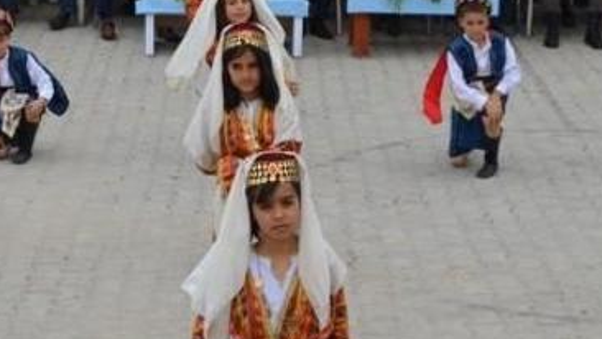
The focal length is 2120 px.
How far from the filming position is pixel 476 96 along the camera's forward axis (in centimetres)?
1239

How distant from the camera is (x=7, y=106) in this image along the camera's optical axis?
12739 mm

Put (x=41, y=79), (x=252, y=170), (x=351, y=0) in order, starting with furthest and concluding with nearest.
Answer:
(x=351, y=0), (x=41, y=79), (x=252, y=170)

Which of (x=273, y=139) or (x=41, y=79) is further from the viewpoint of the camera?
(x=41, y=79)

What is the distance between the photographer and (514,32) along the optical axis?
17388mm

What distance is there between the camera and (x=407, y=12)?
634 inches

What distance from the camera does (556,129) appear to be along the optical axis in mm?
13996

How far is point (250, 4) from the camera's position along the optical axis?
34.3ft

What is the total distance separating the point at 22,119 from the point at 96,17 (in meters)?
4.70

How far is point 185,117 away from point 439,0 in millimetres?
2695

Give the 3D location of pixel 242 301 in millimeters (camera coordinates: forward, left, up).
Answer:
(6298, 173, -392)

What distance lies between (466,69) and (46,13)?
254 inches

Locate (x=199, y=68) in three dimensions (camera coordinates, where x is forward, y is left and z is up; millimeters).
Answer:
(11540, 551, 551)

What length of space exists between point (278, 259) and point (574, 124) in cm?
807

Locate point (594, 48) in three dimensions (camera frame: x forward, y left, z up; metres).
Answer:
(16.74, -2.31, 0.95)

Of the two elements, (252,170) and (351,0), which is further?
(351,0)

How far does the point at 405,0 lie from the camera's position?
16.0 metres

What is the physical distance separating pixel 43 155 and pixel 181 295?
332 cm

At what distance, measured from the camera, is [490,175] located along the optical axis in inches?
497

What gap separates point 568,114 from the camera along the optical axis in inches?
569

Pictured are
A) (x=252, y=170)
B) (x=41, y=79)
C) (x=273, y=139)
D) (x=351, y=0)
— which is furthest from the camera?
(x=351, y=0)

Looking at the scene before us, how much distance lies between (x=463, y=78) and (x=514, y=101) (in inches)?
98.5

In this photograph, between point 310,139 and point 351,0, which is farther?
point 351,0
